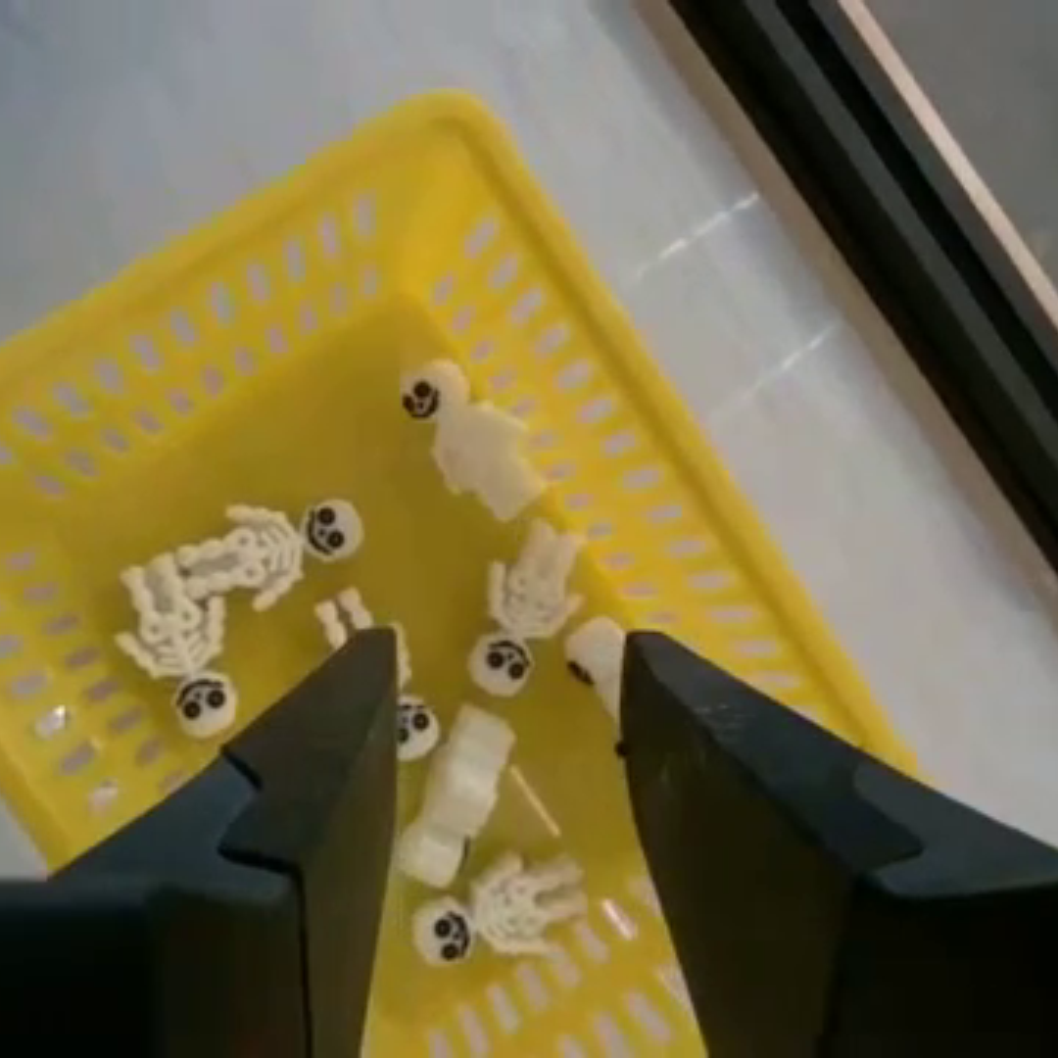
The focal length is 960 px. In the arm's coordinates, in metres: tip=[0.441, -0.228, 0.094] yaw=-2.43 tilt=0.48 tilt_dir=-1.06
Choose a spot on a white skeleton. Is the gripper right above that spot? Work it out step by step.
White skeleton: pixel (483, 465)
Spot straight below the gripper: (454, 667)
Offset right in the image: about 0.005 m
Offset up in the image: about 0.039 m
Image right, in the arm's axes = (cos(yaw), sin(yaw)) = (cos(-2.43), sin(-2.43)) = (-0.757, -0.653)
Image up, in the arm's axes = (-sin(yaw), cos(yaw)) = (0.653, -0.757)
Move = offset right * image right + offset up * image up = 0.005 * (-0.757, -0.653) + 0.039 * (0.653, -0.757) = (0.022, -0.033) m
New position = tip + move = (0.441, -0.228) + (0.022, -0.033) = (0.463, -0.261) m
Distance to move = sqrt(0.022^2 + (-0.033)^2) = 0.040 m
Lined up (within 0.02 m)? 0.040 >= 0.02, so no
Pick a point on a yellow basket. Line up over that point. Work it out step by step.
Yellow basket: pixel (195, 398)
Spot straight below the gripper: (454, 667)
Offset right in the image: about -0.051 m
Offset up in the image: about 0.050 m
Image right, in the arm's axes = (cos(yaw), sin(yaw)) = (cos(-2.43), sin(-2.43)) = (-0.757, -0.653)
Image up, in the arm's axes = (-sin(yaw), cos(yaw)) = (0.653, -0.757)
Move = offset right * image right + offset up * image up = -0.051 * (-0.757, -0.653) + 0.050 * (0.653, -0.757) = (0.071, -0.005) m
New position = tip + move = (0.441, -0.228) + (0.071, -0.005) = (0.512, -0.233) m
Distance to move = sqrt(0.071^2 + (-0.005)^2) = 0.071 m
Lined up already (within 0.02 m)? 0.071 >= 0.02, so no
